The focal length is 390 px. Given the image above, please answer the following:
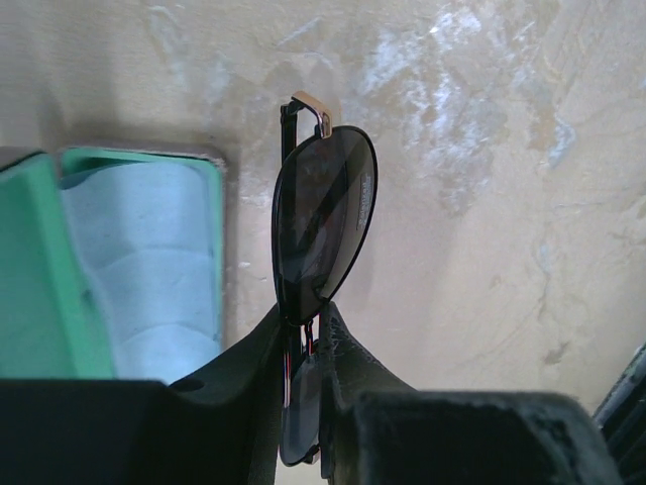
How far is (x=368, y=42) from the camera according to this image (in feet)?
0.540

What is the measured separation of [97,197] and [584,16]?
0.226 meters

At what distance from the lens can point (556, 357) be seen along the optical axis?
0.925 feet

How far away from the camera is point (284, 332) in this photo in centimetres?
11.7

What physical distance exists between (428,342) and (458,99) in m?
0.151

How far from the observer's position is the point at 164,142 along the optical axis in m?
0.174

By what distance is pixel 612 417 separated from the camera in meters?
0.332

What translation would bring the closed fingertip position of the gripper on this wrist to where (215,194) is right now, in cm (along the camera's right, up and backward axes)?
(-4.1, 4.8, -2.5)

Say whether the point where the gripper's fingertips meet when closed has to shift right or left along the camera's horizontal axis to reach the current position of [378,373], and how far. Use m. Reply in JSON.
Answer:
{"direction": "right", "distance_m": 0.019}

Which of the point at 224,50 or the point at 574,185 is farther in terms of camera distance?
the point at 574,185

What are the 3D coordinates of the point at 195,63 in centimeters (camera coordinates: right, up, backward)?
(-5.4, 7.5, -16.0)

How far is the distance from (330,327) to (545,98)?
0.158 meters

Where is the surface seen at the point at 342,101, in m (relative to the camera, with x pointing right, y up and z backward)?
(0.007, 0.064, -0.175)

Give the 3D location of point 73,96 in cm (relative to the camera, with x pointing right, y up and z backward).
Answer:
(-10.5, 6.2, -16.0)

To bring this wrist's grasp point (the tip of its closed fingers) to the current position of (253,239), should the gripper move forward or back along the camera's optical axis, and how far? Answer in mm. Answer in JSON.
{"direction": "forward", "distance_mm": 55}

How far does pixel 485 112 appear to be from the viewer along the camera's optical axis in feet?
0.610

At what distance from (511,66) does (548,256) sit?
4.57 inches

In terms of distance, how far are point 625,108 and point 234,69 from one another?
19.0cm

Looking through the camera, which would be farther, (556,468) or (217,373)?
(217,373)

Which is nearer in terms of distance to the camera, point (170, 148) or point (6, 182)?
point (6, 182)

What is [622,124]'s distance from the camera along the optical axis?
0.651ft

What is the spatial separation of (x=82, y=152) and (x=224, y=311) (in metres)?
0.108

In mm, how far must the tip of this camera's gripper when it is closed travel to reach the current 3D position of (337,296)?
81

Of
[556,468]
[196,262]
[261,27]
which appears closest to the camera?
[556,468]

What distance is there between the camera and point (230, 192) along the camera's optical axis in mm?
189

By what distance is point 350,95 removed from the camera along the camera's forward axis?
174 millimetres

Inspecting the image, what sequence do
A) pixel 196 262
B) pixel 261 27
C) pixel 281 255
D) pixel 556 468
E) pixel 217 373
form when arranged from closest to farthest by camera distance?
pixel 556 468 → pixel 217 373 → pixel 281 255 → pixel 261 27 → pixel 196 262
